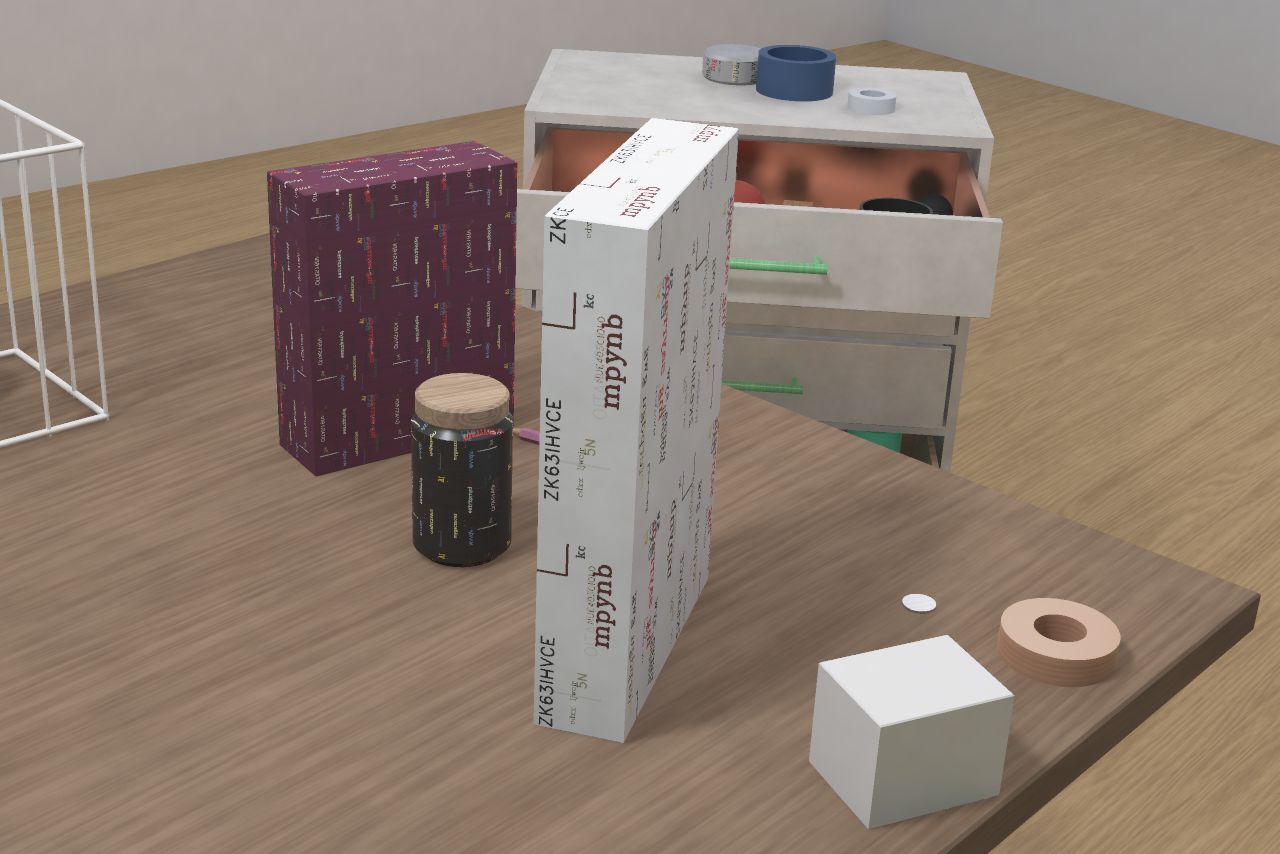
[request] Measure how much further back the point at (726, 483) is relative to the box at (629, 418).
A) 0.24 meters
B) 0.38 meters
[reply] B)
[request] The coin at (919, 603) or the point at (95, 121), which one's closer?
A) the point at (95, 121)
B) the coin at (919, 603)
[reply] B)
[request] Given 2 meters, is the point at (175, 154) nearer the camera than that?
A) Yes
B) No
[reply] B)
